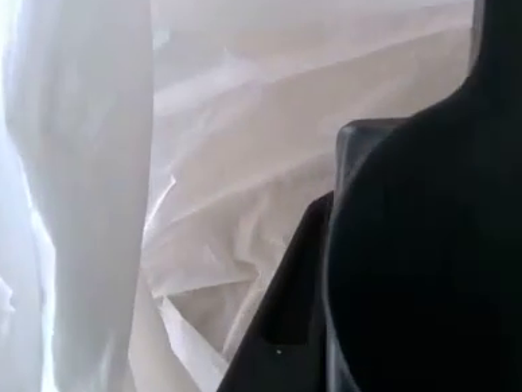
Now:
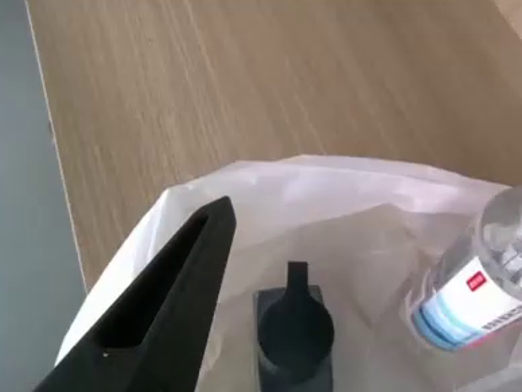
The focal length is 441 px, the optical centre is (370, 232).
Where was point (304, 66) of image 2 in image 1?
out of view
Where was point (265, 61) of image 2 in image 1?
out of view
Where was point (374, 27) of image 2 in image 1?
out of view
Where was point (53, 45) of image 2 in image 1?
out of view
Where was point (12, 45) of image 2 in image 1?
out of view
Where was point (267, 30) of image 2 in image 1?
out of view
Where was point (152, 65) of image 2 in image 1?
out of view
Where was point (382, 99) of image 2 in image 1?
out of view
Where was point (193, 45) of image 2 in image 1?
out of view
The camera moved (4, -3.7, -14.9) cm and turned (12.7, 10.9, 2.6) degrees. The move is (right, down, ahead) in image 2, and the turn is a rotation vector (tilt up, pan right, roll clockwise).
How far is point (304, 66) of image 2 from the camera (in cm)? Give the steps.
In image 1: out of view, so can't triangulate
Estimated depth ≈ 39.0 cm
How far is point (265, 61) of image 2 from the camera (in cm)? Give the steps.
In image 1: out of view, so can't triangulate
Estimated depth ≈ 38.6 cm
